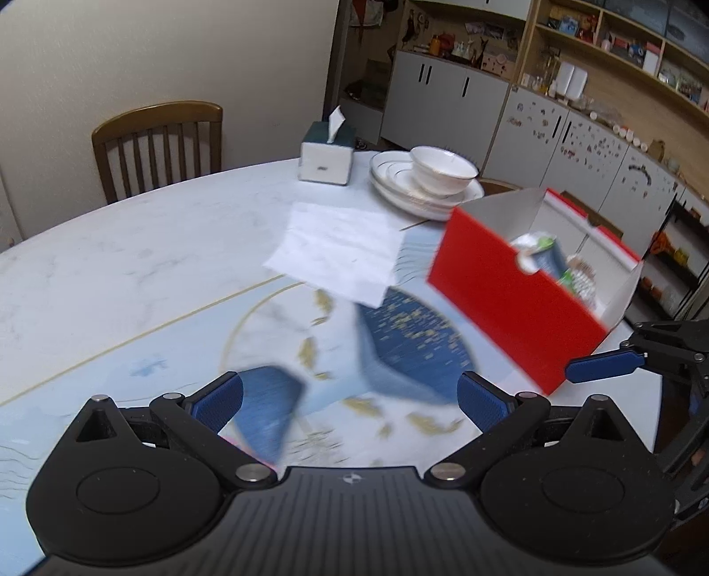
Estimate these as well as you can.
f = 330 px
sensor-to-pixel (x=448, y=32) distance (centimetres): 202
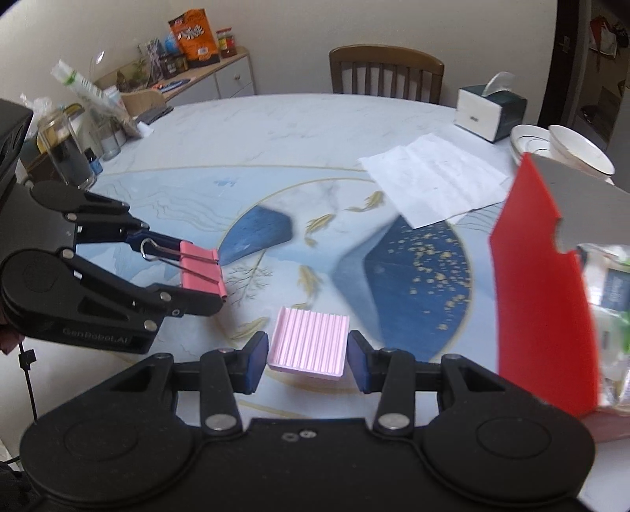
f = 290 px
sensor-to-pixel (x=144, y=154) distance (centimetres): 48
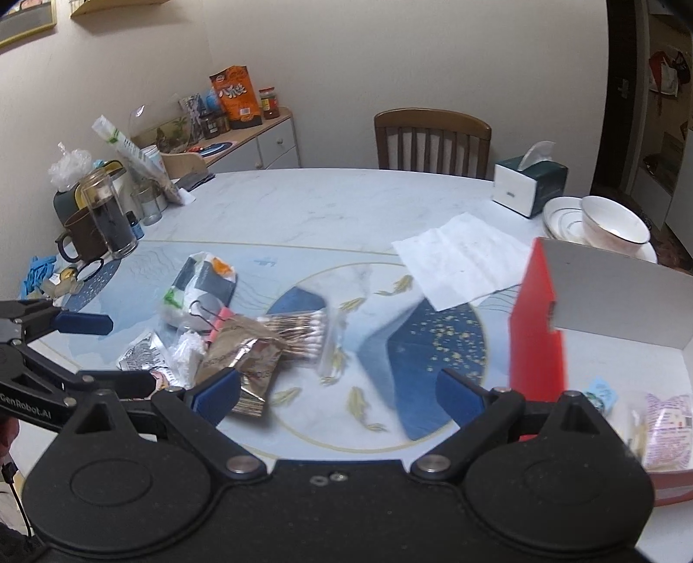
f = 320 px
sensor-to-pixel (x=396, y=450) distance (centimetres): 24
